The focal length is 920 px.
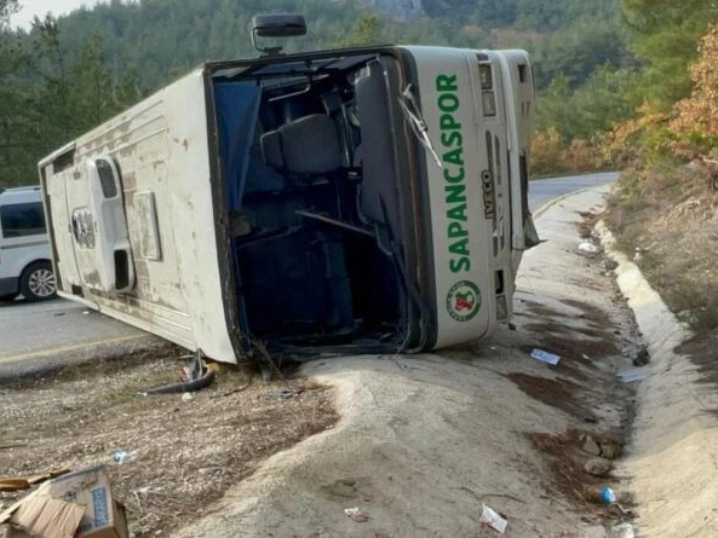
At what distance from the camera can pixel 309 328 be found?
25.9 ft

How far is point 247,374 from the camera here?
22.9 ft

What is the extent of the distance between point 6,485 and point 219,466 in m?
1.03

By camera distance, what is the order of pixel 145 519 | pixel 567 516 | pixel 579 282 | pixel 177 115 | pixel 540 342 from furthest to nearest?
pixel 579 282, pixel 540 342, pixel 177 115, pixel 567 516, pixel 145 519

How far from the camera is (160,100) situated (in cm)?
714

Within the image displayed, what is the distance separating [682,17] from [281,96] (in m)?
13.0

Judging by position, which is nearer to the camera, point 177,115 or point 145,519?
point 145,519

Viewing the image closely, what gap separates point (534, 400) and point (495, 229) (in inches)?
51.2

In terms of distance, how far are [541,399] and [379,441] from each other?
2127mm

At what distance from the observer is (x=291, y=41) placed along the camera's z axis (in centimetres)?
7433

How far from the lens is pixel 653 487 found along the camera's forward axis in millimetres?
5433

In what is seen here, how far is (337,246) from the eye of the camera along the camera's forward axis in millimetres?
7785

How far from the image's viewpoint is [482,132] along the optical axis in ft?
22.1

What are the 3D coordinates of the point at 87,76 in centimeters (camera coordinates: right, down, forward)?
(-936, -664, 3179)

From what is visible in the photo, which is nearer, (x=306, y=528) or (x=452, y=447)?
(x=306, y=528)

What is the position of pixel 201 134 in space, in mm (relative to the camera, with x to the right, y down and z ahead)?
(-1092, -933, 6383)

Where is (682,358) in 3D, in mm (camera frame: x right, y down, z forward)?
(2872, 796, 8109)

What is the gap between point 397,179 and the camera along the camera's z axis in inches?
262

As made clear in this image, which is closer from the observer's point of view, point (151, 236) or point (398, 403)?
point (398, 403)

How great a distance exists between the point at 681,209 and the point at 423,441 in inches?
488

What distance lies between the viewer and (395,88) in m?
6.56

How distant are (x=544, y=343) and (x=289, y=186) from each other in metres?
2.76

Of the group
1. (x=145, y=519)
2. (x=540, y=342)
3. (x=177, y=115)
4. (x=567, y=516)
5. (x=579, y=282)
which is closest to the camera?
(x=145, y=519)
